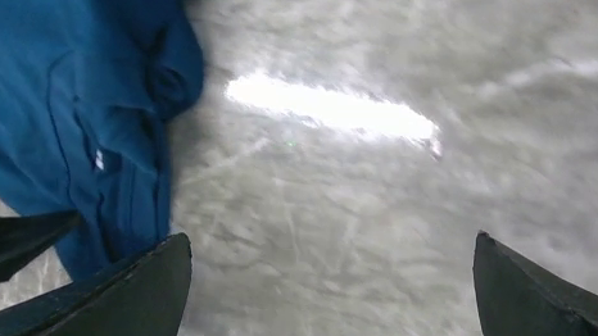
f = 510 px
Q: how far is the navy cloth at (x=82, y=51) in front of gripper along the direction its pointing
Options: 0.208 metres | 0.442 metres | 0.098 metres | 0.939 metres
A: 0.098 metres
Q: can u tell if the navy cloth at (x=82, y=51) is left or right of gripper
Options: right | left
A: left
